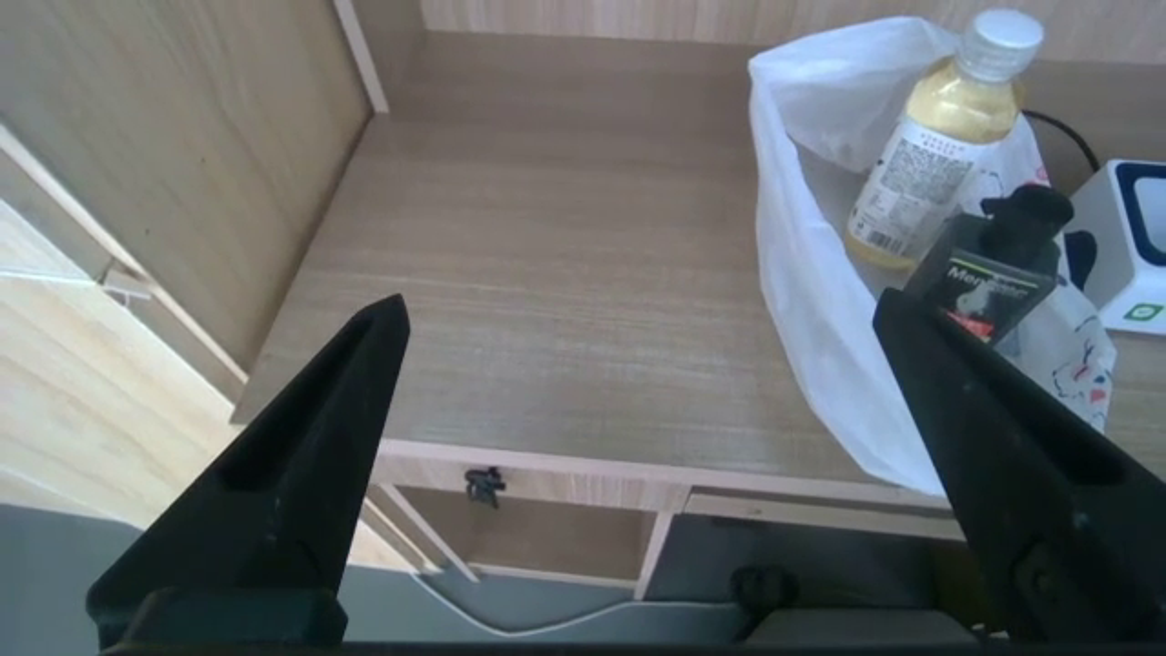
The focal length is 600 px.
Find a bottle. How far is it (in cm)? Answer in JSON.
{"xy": [961, 112], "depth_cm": 36.3}
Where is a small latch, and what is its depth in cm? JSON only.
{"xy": [483, 481], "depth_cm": 43.3}
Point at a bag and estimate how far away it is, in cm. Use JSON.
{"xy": [835, 79], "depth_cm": 44.8}
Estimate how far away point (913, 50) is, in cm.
42.6
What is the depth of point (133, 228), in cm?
33.2
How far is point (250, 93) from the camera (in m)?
0.412
